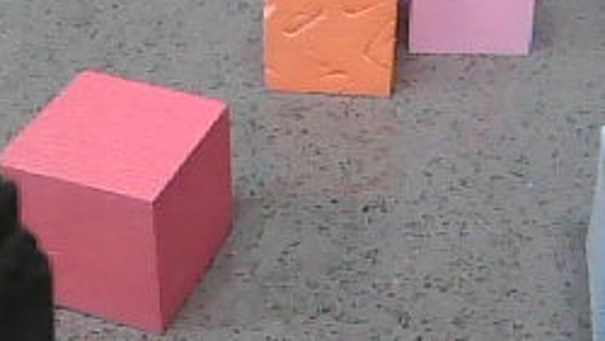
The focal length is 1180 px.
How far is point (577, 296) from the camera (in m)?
0.445
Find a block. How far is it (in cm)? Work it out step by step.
Location: (122, 163)
Edges: (86, 311), (141, 83)
Size in pixels = sqrt((141 - 86)^2 + (311 - 83)^2) = 235 px
Physical size ≈ 8.3 cm
Depth = focal length * physical size / size in pixels = 1180 * 8.3 / 235 = 41.7 cm
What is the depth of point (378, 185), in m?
0.498
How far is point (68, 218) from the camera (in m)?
0.405
